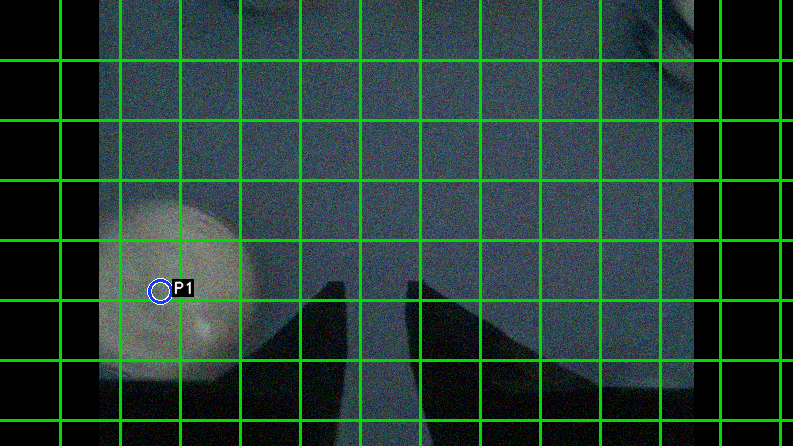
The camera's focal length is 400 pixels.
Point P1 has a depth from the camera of 0.189 m.
